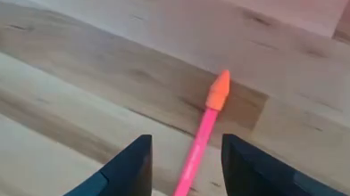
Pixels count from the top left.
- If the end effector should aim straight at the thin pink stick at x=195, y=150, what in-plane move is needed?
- Shift 1.0 cm right and 4.2 cm down.
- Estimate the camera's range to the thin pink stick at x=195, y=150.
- Roughly 18.7 cm from the viewpoint.
